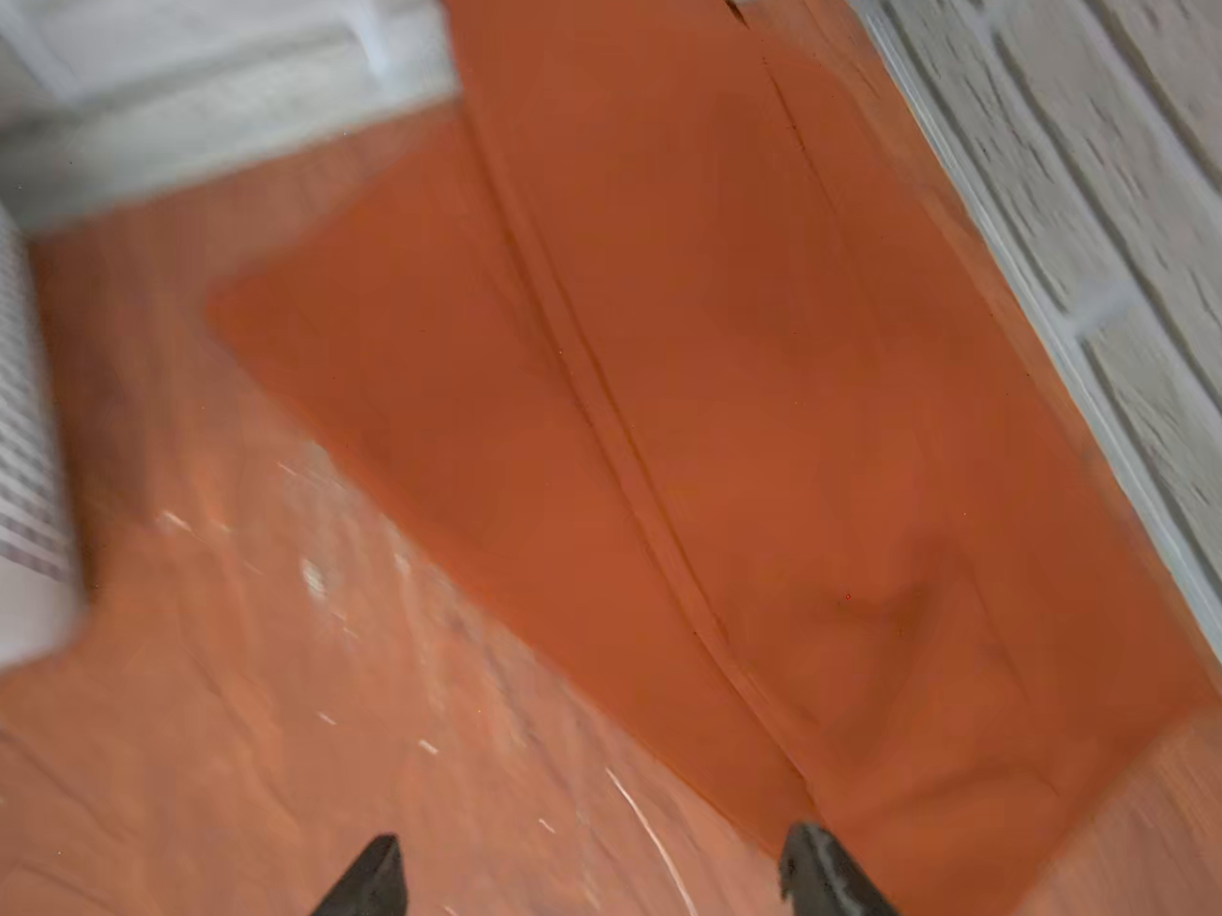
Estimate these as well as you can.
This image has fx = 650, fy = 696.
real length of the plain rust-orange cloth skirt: 424mm
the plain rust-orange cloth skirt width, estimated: 281mm
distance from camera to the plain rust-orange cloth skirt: 307mm
